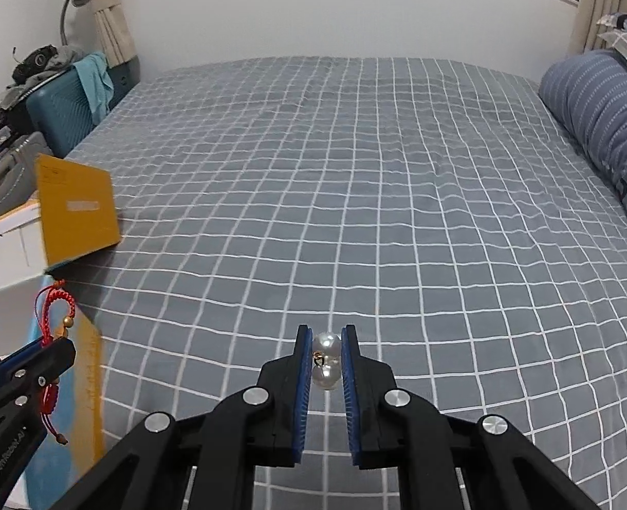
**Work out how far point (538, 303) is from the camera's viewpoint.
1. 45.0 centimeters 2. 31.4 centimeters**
2. 31.4 centimeters

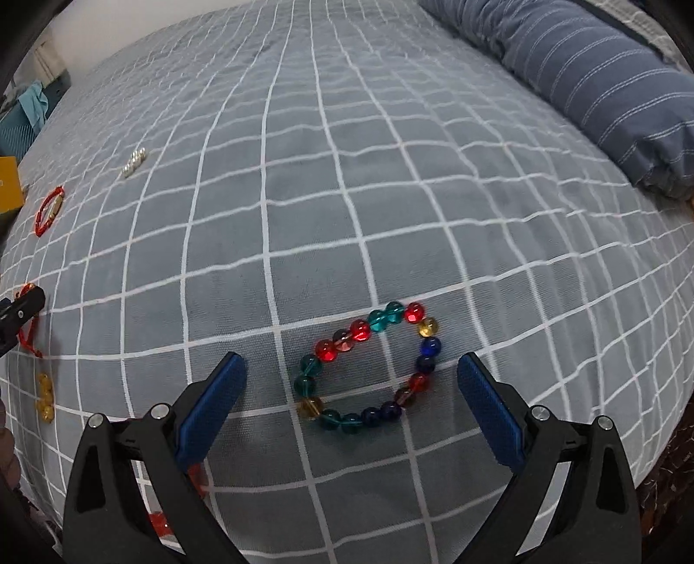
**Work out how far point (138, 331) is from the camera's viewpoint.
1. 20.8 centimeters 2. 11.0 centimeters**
2. 11.0 centimeters

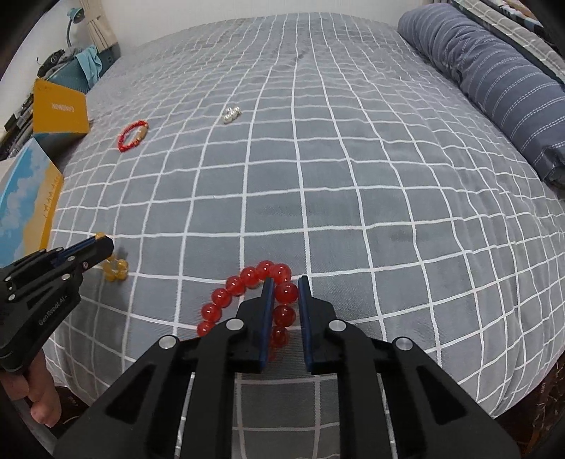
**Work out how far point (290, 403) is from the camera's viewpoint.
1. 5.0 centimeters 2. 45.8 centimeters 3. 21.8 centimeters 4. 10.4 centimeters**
4. 10.4 centimeters

